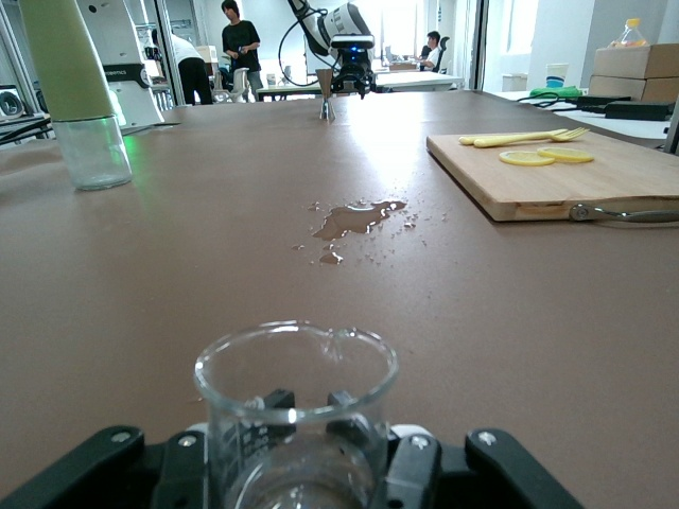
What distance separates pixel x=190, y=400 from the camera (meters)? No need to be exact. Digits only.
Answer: 0.17
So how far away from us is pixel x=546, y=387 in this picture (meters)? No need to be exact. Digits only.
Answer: 0.17
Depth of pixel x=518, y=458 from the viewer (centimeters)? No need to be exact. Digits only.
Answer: 9
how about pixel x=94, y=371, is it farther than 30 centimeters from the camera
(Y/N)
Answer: N
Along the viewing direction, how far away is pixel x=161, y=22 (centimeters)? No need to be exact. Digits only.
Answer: 149
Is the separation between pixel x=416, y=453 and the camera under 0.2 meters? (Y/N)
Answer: Y
